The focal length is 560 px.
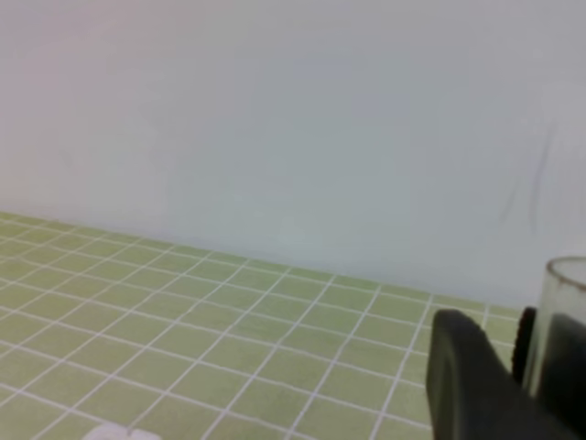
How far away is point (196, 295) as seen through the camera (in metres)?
0.512

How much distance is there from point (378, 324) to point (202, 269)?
0.631 feet

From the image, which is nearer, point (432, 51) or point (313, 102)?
point (432, 51)

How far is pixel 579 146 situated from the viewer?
0.437m

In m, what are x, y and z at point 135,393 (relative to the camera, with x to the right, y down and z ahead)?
(-0.101, 0.108, 0.383)

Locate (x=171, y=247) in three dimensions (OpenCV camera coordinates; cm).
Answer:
(-12.3, 1.3, 61.2)

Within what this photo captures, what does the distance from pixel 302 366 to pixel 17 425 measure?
193 millimetres

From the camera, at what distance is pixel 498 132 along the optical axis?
457mm

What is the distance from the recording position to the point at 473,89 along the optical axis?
45.3 centimetres

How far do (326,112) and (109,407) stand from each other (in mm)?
306

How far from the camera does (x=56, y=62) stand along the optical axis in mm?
608

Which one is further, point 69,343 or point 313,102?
point 313,102

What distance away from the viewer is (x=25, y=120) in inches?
25.86

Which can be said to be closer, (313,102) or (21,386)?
(21,386)

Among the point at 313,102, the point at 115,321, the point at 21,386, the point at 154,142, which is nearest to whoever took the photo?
the point at 21,386

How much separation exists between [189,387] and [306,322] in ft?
0.403

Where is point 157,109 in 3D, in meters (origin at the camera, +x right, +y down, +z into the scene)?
(-0.130, -0.131, 0.578)

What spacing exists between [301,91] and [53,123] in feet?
1.011

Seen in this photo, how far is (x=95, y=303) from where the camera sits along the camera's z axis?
498 millimetres

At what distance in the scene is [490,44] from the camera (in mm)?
436

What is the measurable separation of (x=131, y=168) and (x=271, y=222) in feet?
0.571

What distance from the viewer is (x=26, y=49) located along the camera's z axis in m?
0.618

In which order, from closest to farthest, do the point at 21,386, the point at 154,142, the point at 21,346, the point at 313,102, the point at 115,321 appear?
the point at 21,386
the point at 21,346
the point at 115,321
the point at 313,102
the point at 154,142
